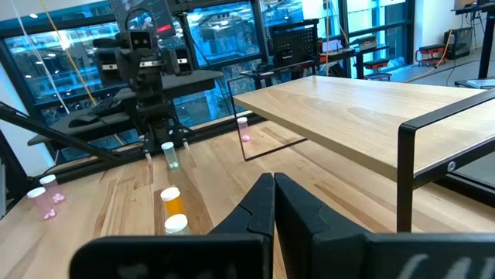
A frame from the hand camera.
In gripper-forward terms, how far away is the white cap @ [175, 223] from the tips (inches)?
approx. 5.9 in
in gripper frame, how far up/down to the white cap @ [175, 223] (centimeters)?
down 14.2 cm
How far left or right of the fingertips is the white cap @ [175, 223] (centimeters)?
left 10.3 cm
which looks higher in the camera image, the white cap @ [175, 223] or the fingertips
the fingertips
